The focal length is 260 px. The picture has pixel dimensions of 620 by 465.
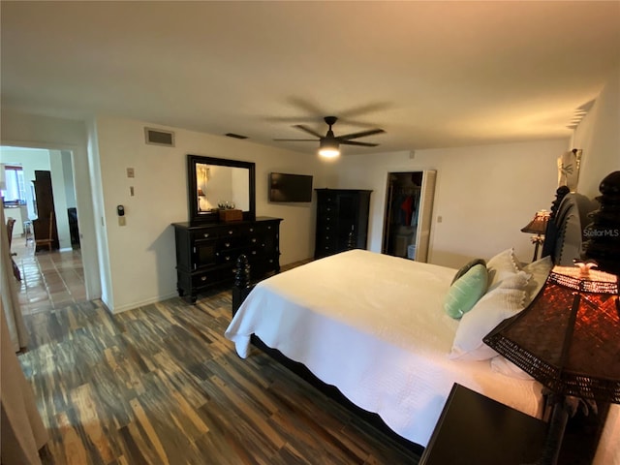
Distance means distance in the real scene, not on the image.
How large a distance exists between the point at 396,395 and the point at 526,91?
219 cm

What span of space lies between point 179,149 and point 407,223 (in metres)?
4.27

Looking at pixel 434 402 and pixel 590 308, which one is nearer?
pixel 590 308

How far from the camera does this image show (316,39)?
1.29m

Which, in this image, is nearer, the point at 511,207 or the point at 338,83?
the point at 338,83

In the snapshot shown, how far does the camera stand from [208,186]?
3732mm

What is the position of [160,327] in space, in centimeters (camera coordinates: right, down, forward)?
(-162, 103, 284)

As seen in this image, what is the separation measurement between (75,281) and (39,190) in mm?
3133

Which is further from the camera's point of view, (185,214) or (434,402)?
(185,214)

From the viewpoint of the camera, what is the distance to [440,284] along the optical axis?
2396mm

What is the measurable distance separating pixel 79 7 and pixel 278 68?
36.6 inches

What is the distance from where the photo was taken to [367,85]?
1844mm

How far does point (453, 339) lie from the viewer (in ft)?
5.01

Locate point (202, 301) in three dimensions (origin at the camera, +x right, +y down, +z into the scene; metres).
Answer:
(-1.42, 0.92, 3.48)

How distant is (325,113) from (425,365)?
2.22 m

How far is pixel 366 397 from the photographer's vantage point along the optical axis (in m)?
1.55

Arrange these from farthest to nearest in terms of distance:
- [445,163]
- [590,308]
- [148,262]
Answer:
[445,163]
[148,262]
[590,308]

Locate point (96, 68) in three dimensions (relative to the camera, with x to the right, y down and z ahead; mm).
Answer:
(-1368, -1052, 1680)

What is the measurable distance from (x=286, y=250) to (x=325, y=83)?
144 inches

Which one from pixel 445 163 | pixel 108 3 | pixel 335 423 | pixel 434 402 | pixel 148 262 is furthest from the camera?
pixel 445 163

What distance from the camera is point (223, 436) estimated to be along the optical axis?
5.43 feet

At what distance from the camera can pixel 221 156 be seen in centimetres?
383

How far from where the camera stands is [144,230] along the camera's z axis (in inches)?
128
